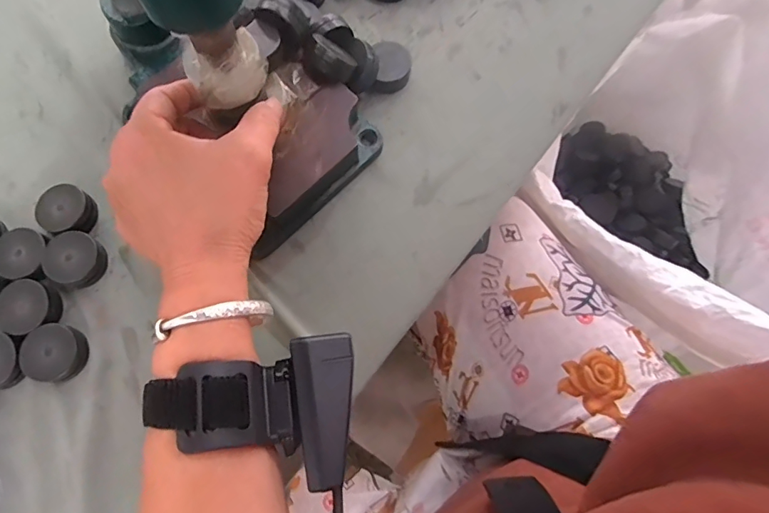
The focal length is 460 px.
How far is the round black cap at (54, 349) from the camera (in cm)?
27.4
